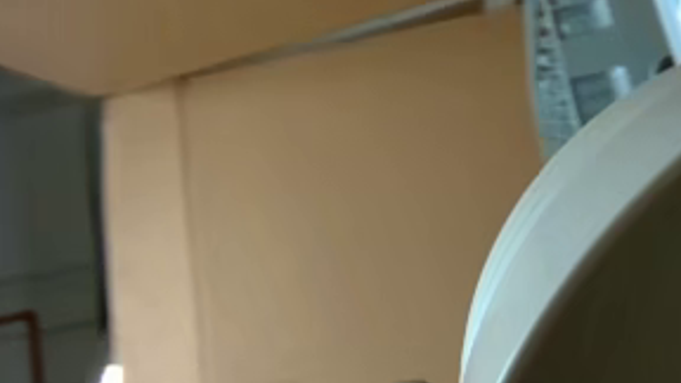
How far away does point (469,93) sit from the point where this was shot?
1) 2.0 feet
2) 8.4 feet
3) 4.1 feet
4) 1.0 feet
3)

Measure point (467,225) to point (448,150), straight line.
1) 0.2 feet
2) 0.4 feet
3) 0.3 feet
4) 0.7 feet
2)

Find the distance between point (448,150) and the camera.
1) 7.3 feet
2) 12.9 feet
3) 4.1 feet
3)

Say the depth of point (178,346).
1) 4.2 feet
2) 8.1 feet
1)

depth from camera for point (424,157)
1) 8.3 feet
2) 4.1 feet
2)

What distance separates point (178,346) from point (119,294)?
1) 0.4 feet
2) 0.6 feet
1)

